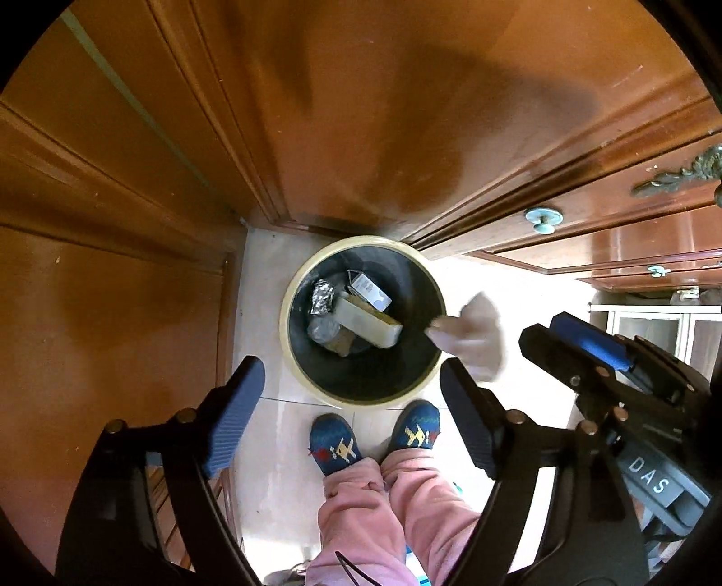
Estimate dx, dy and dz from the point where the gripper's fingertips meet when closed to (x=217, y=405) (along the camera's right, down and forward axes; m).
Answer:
(-0.048, 0.007, -0.049)

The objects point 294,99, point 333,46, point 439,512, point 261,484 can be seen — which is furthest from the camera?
point 261,484

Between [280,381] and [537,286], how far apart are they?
2.493ft

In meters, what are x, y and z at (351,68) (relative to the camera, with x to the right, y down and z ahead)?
(-0.002, -0.104, 0.105)

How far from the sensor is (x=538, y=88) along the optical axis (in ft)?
0.280

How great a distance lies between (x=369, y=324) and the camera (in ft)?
1.806

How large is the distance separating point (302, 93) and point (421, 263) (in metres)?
0.302

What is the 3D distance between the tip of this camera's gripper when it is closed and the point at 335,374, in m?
0.432

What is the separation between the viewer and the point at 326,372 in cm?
52.7

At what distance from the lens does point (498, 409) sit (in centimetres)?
8.2

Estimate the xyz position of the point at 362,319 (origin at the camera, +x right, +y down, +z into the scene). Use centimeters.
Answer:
(1.3, 7.0, 55.4)

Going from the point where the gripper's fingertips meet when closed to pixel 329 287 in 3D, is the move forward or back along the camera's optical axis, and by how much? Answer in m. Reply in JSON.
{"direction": "forward", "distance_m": 0.427}

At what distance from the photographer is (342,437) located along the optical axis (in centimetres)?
58.6

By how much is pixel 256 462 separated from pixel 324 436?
0.698 feet

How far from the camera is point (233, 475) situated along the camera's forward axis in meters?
0.562

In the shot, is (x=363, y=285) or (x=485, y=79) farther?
(x=363, y=285)

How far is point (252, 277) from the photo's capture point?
22.89 inches

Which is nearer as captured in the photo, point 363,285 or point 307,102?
point 307,102

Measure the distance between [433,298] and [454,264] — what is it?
269 mm

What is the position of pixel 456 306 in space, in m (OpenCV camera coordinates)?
(0.249, 0.055, 0.660)

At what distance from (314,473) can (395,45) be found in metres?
0.802

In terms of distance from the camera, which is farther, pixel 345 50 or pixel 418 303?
pixel 418 303

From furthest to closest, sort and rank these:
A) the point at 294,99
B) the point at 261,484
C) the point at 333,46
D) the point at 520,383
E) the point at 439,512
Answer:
the point at 520,383
the point at 261,484
the point at 439,512
the point at 294,99
the point at 333,46

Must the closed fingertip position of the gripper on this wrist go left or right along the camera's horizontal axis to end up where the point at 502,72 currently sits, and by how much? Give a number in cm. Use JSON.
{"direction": "right", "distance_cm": 6.5}

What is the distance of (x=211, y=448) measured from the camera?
0.216 ft

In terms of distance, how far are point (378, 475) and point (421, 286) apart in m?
0.478

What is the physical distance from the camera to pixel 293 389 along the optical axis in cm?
60.2
